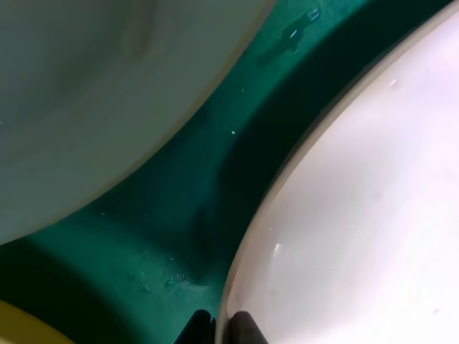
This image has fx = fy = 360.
Q: For the white plate at [421, 211] to come early in a sideways sweep across the picture, which side should the sweep start on, right or left?
A. right
B. left
A: A
Q: If the camera wanted to lean toward the aqua plate at [21, 100], which way would it lean, right or left?
A. left
B. right
A: A
Q: Which way, right or left, should you tell someone standing in front of the camera and facing it to turn so the aqua plate at [21, 100] is straight ahead?
A. left
B. right
A: B
